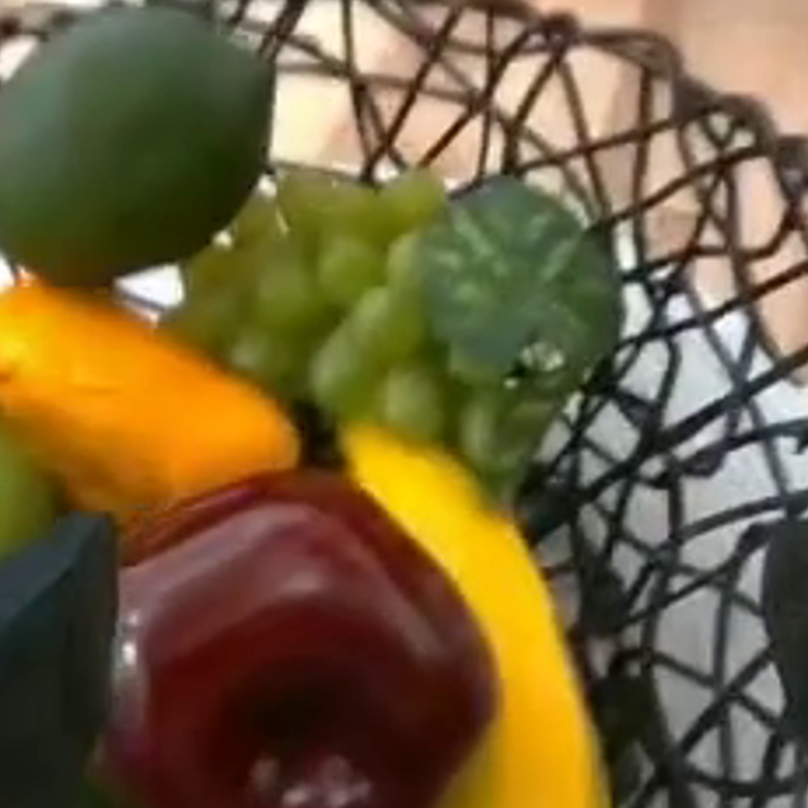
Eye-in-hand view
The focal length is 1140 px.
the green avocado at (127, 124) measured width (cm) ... 7
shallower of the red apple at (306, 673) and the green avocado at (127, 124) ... red apple
